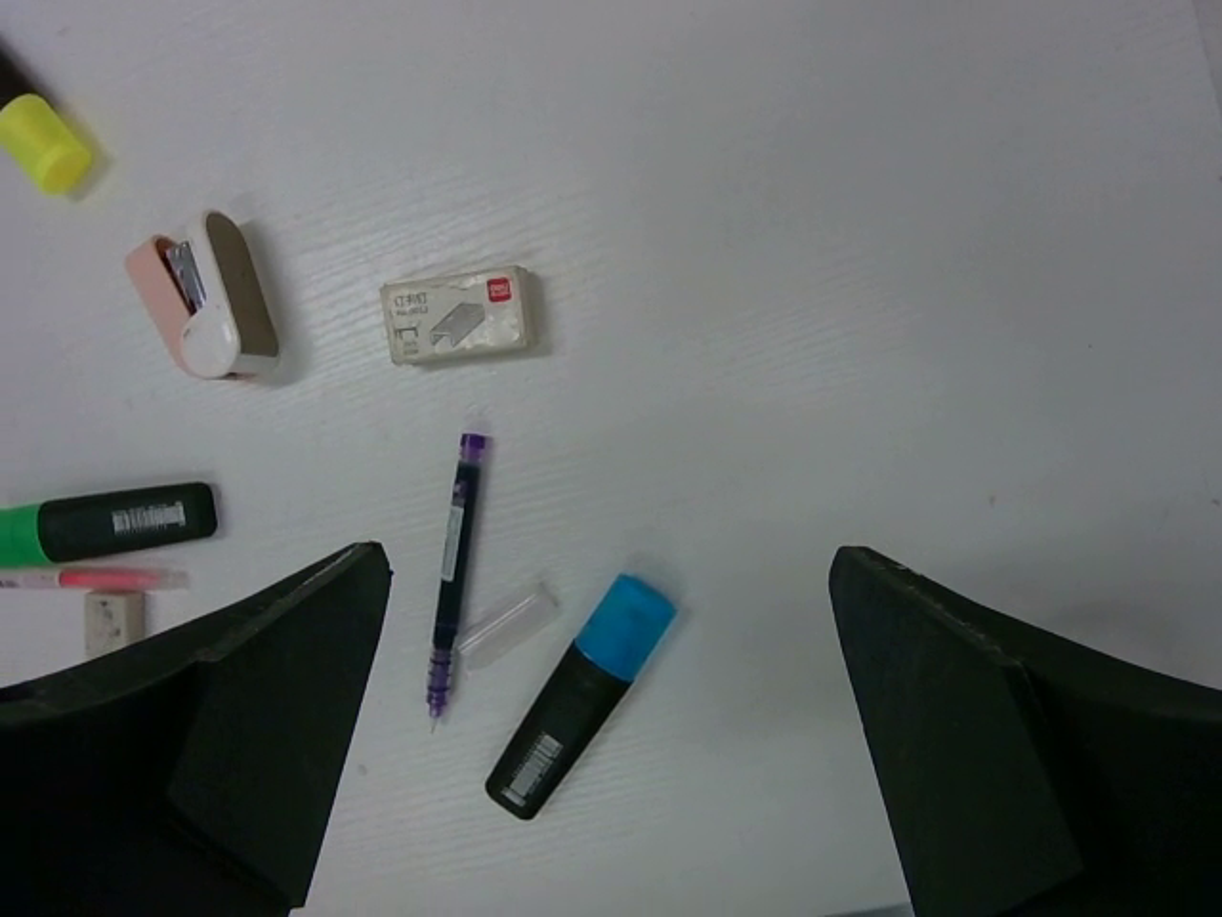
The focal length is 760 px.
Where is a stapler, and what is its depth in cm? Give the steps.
Position in the image: (197, 285)
Edges: (179, 242), (245, 375)
Apparent size = √((245 - 179)² + (375 - 242)²) = 148 px
Physical size ≈ 5.7 cm
Distance = focal length · physical size / apparent size = 760 · 5.7 / 148 = 29.3 cm
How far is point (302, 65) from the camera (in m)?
0.297
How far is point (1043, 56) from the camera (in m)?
0.256
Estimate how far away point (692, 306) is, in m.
0.279
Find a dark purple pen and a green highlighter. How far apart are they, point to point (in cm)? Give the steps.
Dark purple pen: pixel (472, 444), depth ≈ 29.1 cm
Green highlighter: pixel (69, 530), depth ≈ 31.0 cm
Gap in the image plane ≈ 17.6 cm
Depth gap = 31.0 - 29.1 = 1.9 cm
Total distance = √(gap in the image plane² + depth gap²) = √(17.6² + 1.9²) = 17.7 cm
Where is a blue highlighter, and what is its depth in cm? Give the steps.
Position in the image: (600, 667)
Edges: (505, 807), (652, 587)
Apparent size = √((652 - 505)² + (807 - 587)²) = 265 px
Physical size ≈ 10.5 cm
Distance = focal length · physical size / apparent size = 760 · 10.5 / 265 = 30.1 cm
